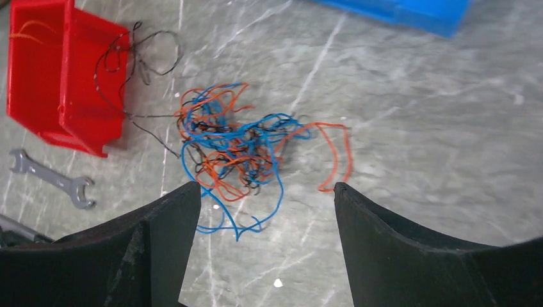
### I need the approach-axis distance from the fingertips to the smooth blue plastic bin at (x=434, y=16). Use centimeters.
10 centimetres.

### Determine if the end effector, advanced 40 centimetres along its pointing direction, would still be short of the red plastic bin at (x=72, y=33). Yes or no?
No.

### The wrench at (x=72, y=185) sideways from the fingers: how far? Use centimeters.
30 centimetres to the left.

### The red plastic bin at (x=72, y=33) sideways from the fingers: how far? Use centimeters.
22 centimetres to the left.

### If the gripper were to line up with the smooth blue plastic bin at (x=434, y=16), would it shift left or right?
Right.

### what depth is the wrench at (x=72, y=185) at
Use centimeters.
42 centimetres.

